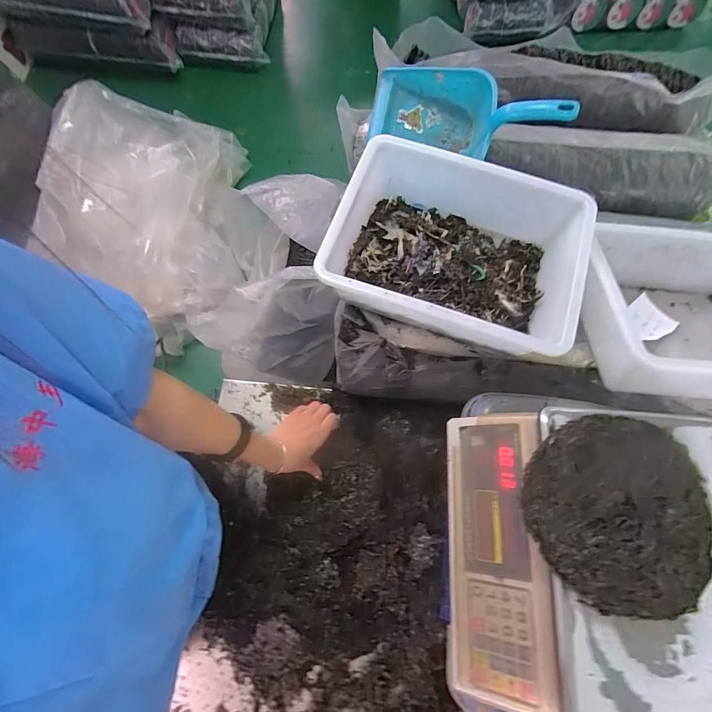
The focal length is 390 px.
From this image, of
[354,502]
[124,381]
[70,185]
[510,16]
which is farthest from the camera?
[510,16]

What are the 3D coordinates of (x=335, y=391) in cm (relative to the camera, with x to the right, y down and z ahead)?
(-3.9, 6.7, 73.3)

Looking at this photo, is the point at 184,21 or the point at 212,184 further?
the point at 184,21

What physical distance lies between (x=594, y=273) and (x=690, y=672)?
1.480 ft

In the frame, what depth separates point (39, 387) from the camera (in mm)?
212

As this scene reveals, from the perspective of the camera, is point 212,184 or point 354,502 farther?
point 212,184

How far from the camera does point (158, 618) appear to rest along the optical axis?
0.853 feet

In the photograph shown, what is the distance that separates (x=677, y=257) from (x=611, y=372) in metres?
0.275

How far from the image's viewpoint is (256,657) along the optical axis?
616 mm

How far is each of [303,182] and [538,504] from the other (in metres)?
0.872

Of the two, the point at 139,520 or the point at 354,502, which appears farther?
the point at 354,502

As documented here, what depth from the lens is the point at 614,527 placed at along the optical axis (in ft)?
1.333

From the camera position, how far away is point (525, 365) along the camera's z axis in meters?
0.614

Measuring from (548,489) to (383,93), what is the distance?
72.3cm

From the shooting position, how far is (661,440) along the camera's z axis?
1.396ft

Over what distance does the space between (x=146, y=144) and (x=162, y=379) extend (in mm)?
1488

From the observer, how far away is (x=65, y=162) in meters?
1.390

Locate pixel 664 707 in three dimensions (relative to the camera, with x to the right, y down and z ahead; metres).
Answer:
(0.300, 0.341, 0.375)

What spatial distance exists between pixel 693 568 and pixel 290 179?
101.5 centimetres

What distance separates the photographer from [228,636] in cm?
62.6

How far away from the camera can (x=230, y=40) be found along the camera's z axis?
5.897 feet

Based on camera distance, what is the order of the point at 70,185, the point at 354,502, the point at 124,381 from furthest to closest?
the point at 70,185
the point at 354,502
the point at 124,381

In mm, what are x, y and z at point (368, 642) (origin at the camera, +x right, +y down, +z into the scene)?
(20, 461, 622)
